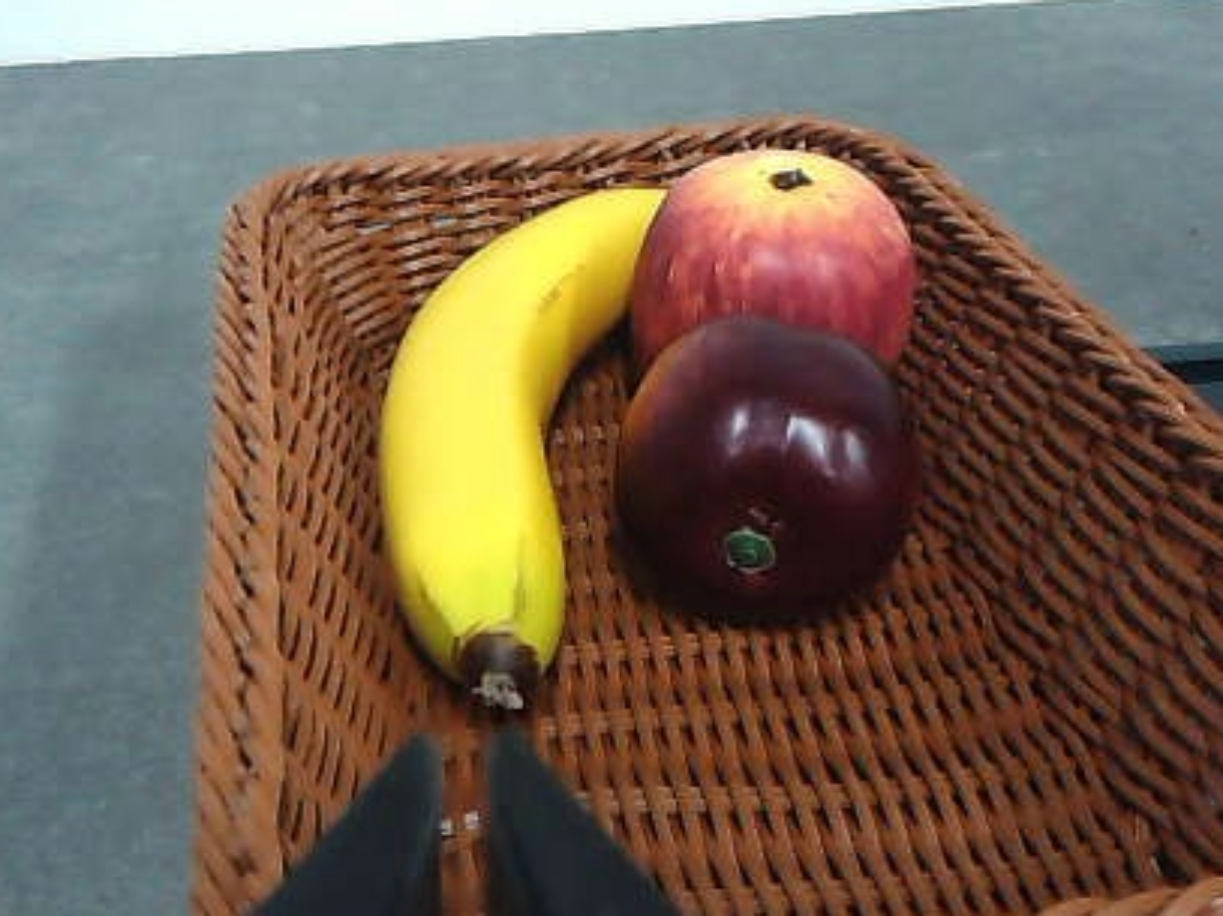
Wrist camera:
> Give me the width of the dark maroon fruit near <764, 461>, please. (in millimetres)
around 59 millimetres
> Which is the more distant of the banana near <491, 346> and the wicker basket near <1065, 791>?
the banana
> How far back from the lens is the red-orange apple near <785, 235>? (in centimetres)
around 31.7 centimetres
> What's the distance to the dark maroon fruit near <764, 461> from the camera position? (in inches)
around 10.6 inches
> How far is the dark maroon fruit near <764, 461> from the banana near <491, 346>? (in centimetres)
around 8.0 centimetres
